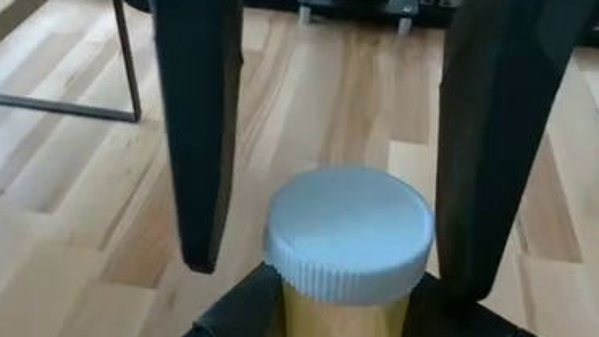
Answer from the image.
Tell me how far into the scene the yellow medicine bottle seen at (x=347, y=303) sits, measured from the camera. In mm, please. roughly 82 mm
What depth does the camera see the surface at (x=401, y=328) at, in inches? roughly 3.6 in
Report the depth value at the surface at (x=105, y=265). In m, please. roughly 0.323 m
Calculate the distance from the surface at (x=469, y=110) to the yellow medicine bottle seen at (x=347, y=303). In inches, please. roughly 1.4 in
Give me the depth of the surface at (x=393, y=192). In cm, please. roughly 9.3 cm
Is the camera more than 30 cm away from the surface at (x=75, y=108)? yes
